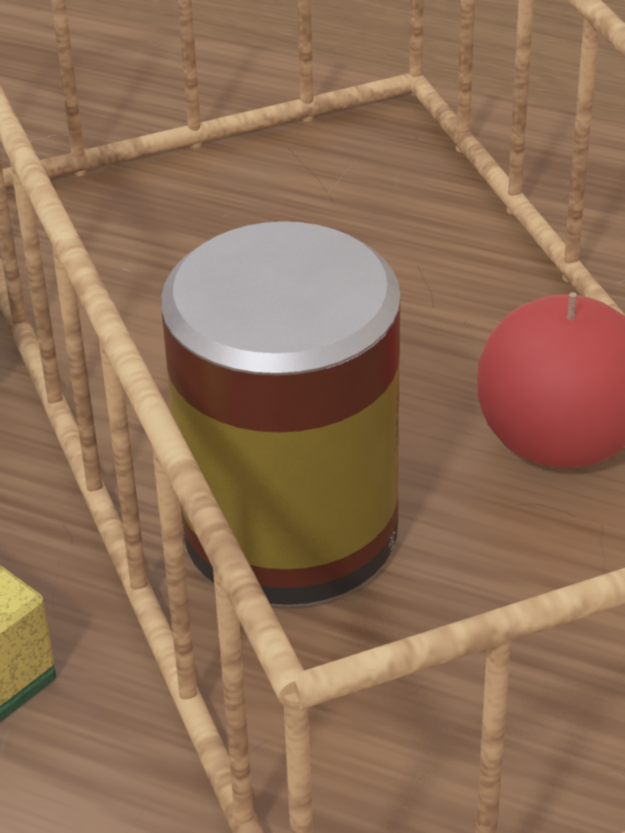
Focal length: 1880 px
The camera sees the can near <290, 402> at a depth of 561 mm.
The camera is separated from the surface at <271, 23> by 2575 mm.
Relative to the camera, the surface at <621, 621> sits at a depth of 619 mm.
Between the can near <290, 402> and the surface at <616, 316>, the distance is 147 mm.
